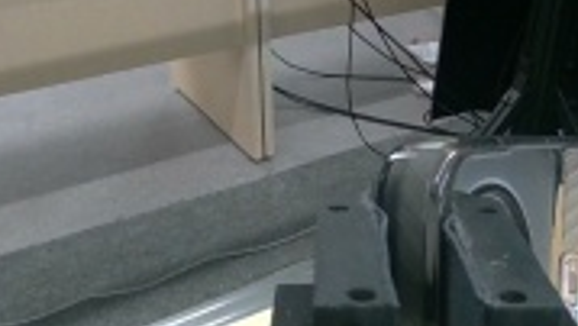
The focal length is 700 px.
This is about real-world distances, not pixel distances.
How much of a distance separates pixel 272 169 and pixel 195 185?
0.658ft

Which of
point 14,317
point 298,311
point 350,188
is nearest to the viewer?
point 298,311

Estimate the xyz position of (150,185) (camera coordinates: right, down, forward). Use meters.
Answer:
(-0.341, 0.059, 1.782)

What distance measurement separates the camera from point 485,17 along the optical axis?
1496 millimetres

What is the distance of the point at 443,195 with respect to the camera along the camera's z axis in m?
0.107

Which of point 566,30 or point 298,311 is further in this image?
point 566,30

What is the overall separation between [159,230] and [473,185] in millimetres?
1547

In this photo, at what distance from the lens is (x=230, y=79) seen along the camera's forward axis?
1850 mm

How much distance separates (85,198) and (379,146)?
764mm

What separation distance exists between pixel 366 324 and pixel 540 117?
1.542 metres

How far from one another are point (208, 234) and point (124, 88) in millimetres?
849

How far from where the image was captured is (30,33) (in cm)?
146.3

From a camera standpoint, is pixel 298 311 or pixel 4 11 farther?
pixel 4 11

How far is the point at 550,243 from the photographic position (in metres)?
0.124

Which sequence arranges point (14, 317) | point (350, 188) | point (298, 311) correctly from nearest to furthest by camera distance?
1. point (298, 311)
2. point (14, 317)
3. point (350, 188)

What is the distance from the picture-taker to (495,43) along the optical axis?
5.006 ft

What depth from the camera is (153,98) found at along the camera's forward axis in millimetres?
2202

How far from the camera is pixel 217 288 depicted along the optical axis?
4.724 ft

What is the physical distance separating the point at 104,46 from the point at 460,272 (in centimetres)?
153.5

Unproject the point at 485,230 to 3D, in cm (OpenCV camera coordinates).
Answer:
(2.7, 0.9, 9.3)

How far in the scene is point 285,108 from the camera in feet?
6.876

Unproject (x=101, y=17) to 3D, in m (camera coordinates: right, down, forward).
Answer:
(-0.384, -0.300, 1.513)
